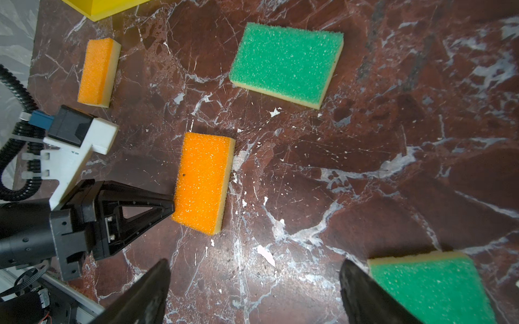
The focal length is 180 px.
Operator: Does the green sponge @ <429, 286> lie on the left-hand or right-hand side of the gripper? Return JSON.
Robot: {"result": "right"}
Operator: Depth reading at the green sponge @ <429, 286>, in millimetres? No need to be exact. Return JSON.
Robot: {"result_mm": 143}
Operator: As the gripper's camera sees it, which way, up or down, to aim at the green sponge @ <429, 286>? Return JSON.
Robot: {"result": "down"}
